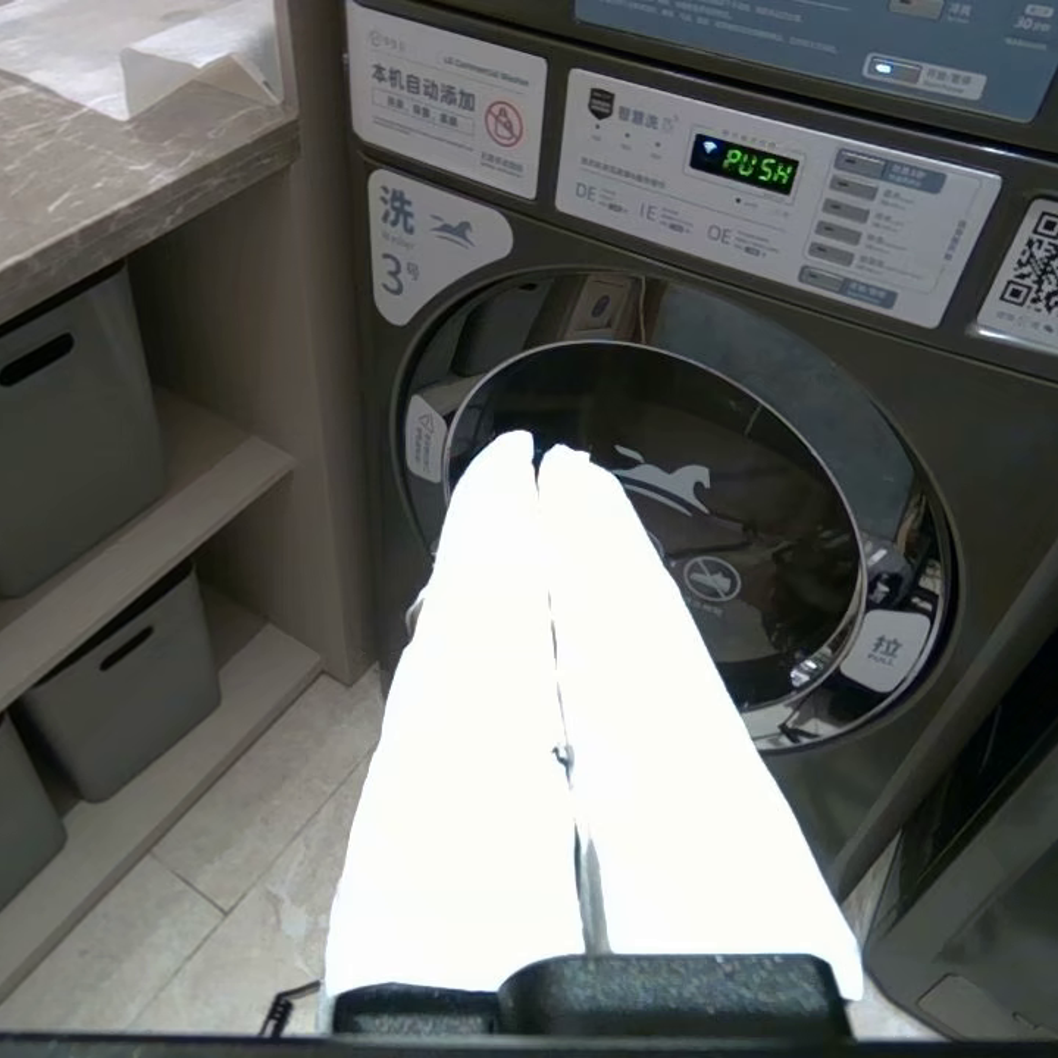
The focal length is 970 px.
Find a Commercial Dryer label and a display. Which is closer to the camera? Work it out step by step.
Commercial Dryer label: at (443, 90), depth ≈ 71.5 cm
Display: at (744, 163), depth ≈ 61.5 cm
Depths: 61.5 < 71.5
Closer: display
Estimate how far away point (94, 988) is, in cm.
116.4
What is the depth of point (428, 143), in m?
0.752
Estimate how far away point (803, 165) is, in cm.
59.5
